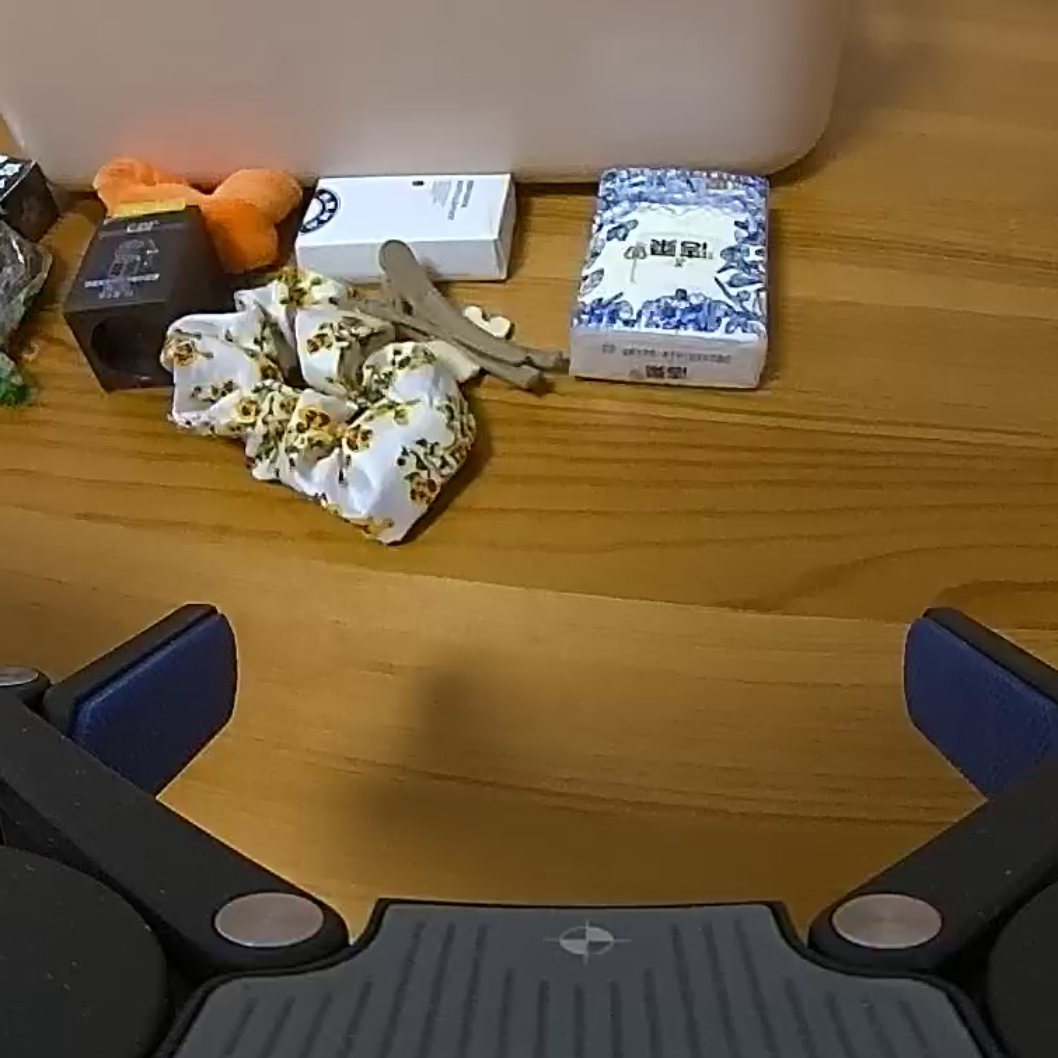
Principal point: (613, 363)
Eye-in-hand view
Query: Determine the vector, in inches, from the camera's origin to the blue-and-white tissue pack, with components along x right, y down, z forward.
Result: (0.7, -0.7, 9.7)
